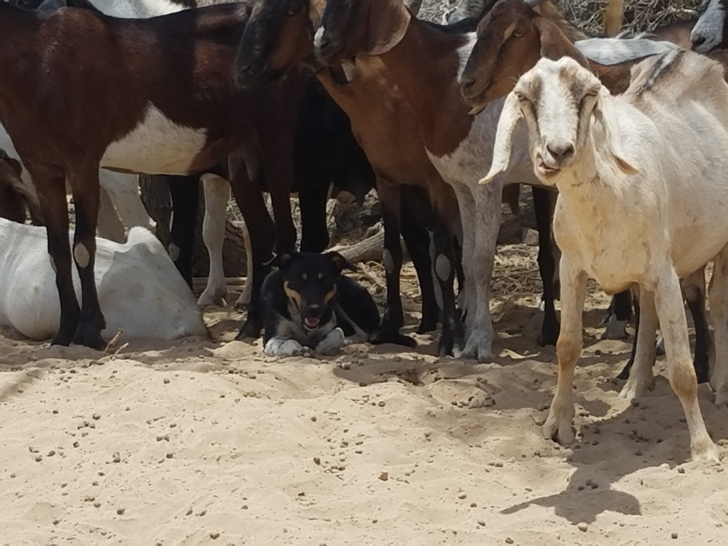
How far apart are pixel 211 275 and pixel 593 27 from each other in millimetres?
5243

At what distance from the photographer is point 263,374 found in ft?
20.9

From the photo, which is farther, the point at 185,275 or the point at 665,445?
the point at 185,275

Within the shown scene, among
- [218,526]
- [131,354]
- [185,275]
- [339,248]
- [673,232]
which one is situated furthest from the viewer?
[339,248]

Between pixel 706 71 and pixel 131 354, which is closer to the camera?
pixel 706 71

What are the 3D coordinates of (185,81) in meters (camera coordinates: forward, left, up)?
(7.97, 1.20, 1.29)

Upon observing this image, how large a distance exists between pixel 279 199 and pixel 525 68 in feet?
7.15

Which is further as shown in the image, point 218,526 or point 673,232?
point 673,232

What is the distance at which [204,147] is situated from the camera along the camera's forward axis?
808 cm

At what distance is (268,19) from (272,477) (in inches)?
148

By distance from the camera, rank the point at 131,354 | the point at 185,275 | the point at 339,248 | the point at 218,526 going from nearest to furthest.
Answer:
the point at 218,526, the point at 131,354, the point at 185,275, the point at 339,248

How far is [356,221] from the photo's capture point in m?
12.6

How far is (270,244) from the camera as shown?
8.70 m

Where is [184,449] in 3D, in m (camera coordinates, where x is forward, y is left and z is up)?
(5.15, 0.78, -0.77)

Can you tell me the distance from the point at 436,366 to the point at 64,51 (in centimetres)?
316

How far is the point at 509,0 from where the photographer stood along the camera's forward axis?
688cm

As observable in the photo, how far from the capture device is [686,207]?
5.41 meters

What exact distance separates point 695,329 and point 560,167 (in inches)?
94.4

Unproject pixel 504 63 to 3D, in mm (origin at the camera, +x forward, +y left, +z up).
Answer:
(6820, -809, 1210)

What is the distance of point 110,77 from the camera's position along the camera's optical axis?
7.68 metres

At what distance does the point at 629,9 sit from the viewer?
1266 centimetres

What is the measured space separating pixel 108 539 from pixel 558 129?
2.28 meters

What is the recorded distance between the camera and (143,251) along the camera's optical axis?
27.2 ft
